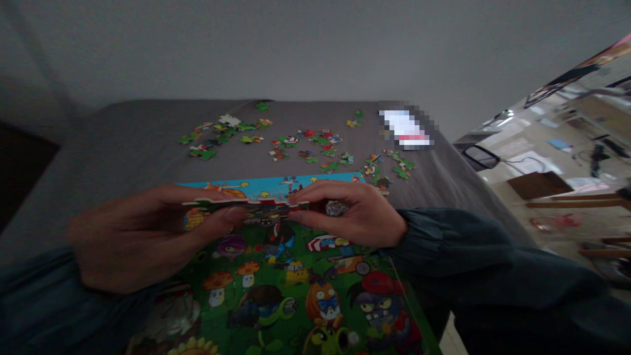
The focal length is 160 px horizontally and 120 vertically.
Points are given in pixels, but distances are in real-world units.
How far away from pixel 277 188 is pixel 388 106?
408mm

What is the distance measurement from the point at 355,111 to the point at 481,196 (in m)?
0.352

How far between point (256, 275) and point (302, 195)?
5.58 inches

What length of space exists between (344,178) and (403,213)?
0.127 m

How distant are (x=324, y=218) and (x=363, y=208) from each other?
37mm

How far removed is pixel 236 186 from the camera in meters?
0.241

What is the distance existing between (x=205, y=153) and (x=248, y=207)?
215mm

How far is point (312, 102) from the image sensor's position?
14.88 inches

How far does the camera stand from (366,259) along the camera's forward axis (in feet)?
0.684

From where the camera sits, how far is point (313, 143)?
1.020 feet

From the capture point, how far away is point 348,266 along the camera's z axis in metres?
0.200

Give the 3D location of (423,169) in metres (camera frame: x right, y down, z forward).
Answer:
(0.209, -0.023, 0.318)

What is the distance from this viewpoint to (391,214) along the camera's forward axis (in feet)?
0.486

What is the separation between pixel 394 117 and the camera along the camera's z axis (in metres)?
0.403

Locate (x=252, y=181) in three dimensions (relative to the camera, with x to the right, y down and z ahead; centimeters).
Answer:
(-10.7, 0.6, 25.0)

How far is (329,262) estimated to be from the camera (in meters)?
0.200

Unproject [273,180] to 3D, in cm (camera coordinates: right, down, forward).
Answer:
(-7.5, 0.5, 25.5)

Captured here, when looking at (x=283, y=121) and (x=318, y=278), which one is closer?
(x=318, y=278)

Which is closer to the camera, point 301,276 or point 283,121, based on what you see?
point 301,276

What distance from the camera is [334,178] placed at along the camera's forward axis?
0.276m
